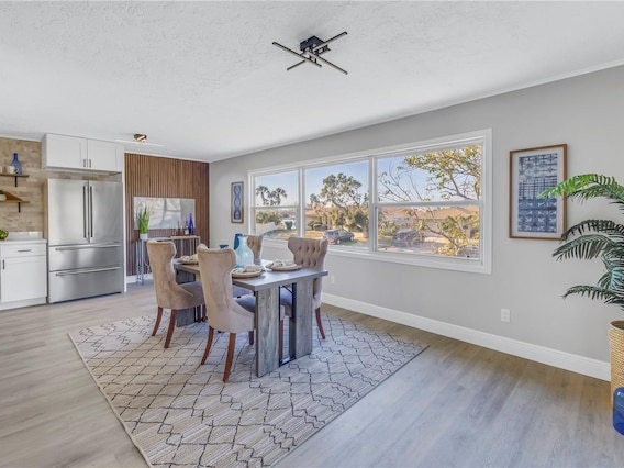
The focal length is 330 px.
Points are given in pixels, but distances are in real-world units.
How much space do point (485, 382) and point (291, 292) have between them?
1741mm

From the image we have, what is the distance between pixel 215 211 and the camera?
719 cm

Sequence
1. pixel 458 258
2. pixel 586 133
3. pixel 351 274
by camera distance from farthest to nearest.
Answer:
pixel 351 274
pixel 458 258
pixel 586 133

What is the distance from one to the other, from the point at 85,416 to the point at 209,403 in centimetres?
78

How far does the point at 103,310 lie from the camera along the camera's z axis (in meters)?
4.63

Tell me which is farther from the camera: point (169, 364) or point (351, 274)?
point (351, 274)

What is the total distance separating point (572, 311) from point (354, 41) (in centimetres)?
272

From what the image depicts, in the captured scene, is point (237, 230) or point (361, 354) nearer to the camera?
point (361, 354)

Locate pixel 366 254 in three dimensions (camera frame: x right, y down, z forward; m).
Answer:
(0.72, 0.27, 4.33)

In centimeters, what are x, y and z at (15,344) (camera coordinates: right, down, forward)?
(-295, 110, 346)

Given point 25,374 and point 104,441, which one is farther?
point 25,374

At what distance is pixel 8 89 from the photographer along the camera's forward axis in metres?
3.11

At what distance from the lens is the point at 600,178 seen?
2072 millimetres

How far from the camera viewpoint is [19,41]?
88.5 inches

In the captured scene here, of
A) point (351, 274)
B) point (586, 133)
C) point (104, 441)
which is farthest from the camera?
point (351, 274)

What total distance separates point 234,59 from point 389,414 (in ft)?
8.93

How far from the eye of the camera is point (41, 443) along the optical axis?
6.55ft

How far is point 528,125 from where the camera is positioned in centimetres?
287

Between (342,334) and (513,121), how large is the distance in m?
2.68

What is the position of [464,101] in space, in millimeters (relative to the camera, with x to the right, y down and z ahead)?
(1519, -1318, 3259)

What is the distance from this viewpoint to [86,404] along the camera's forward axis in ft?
7.83

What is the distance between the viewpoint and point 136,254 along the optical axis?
6.41 meters

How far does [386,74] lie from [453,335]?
2.62 meters
